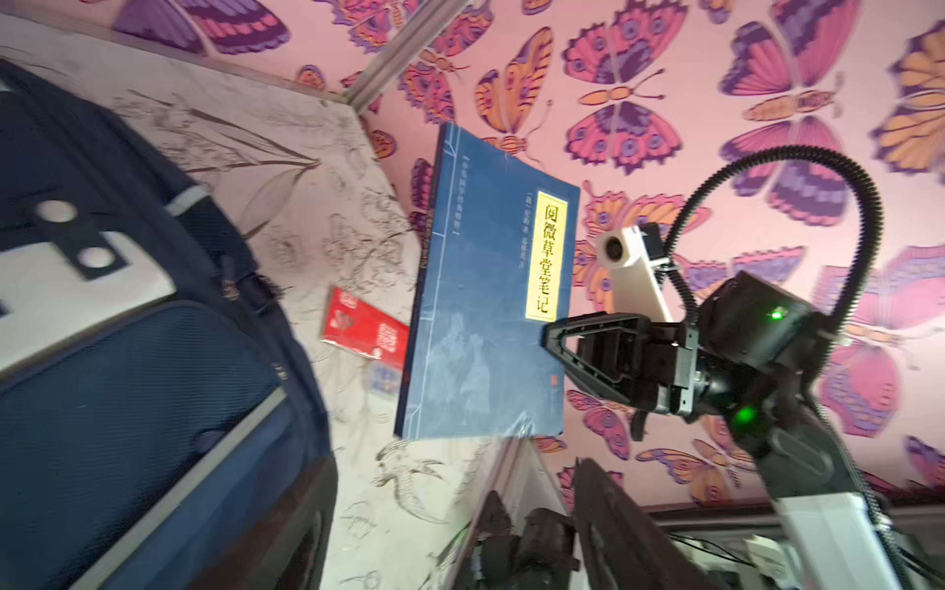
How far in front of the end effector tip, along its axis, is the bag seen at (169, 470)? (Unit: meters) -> ~0.077 m
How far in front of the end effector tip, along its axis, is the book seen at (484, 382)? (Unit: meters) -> ~0.112 m
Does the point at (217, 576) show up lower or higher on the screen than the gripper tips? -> lower
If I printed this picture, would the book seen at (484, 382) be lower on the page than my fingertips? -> no
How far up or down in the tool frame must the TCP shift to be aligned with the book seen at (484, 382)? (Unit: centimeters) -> down 6.6 cm
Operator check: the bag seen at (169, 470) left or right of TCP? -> left
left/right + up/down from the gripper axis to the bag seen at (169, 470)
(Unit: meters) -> left 0.174 m and down 0.099 m
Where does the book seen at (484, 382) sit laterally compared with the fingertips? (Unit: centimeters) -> right 2.2 cm
